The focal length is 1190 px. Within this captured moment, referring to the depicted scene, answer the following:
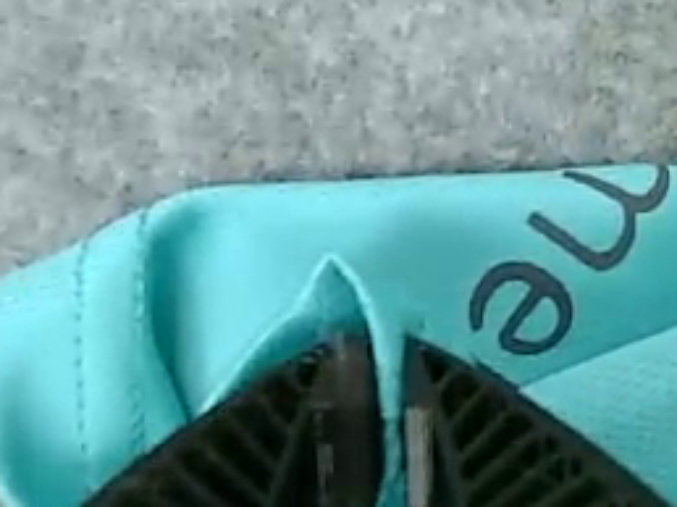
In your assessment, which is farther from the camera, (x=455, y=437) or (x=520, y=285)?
(x=520, y=285)

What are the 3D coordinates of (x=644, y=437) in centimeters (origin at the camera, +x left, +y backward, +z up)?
(-3.5, -13.8, -2.1)

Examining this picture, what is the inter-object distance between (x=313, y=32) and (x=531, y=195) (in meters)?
0.034

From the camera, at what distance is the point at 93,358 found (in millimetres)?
134

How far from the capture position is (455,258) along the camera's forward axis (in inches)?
5.47

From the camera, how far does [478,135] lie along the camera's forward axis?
0.149m

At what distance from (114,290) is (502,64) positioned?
5.5cm

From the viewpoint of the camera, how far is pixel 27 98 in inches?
5.79

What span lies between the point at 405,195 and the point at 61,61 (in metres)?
0.045

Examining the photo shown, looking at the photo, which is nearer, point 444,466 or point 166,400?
point 444,466

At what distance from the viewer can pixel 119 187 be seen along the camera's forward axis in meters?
0.148

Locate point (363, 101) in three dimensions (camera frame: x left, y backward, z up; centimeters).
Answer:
(-0.3, -14.8, 1.9)

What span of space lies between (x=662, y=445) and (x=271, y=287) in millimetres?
49

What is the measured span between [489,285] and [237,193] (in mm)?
31

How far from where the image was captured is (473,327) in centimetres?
14.1

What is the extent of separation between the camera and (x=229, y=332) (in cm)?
13.7

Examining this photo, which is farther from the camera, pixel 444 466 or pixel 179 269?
pixel 179 269

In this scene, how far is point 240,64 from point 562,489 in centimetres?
6.9

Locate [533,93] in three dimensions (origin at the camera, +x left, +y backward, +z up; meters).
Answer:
(-0.025, -0.150, 0.020)

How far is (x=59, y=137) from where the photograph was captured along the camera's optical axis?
14.7 cm

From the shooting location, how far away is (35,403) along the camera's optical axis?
5.27 inches
